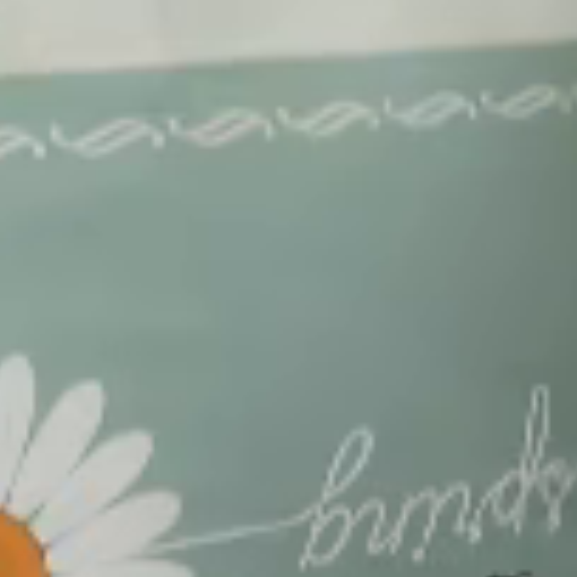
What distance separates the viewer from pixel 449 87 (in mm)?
431

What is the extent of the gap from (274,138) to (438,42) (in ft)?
0.214

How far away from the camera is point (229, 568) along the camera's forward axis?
1.255 feet

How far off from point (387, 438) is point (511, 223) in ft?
0.266

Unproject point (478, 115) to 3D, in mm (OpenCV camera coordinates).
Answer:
(59, -54, 434)

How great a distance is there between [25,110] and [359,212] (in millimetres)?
104

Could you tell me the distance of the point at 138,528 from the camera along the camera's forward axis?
37.4 cm

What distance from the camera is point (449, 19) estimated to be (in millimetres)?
434

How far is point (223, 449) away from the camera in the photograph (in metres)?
0.387

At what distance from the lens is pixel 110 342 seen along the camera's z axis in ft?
1.239

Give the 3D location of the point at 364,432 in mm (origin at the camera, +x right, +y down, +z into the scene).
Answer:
(23, 43, 405)

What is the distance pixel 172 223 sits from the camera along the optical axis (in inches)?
15.34

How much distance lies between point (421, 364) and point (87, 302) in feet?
0.345

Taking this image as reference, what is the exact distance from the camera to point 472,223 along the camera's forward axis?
0.428 m

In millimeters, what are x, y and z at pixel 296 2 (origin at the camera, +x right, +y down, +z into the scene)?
(2, -85, 414)

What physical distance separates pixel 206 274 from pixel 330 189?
0.158 ft

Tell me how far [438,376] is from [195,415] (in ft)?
0.261

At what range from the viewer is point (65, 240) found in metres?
0.377
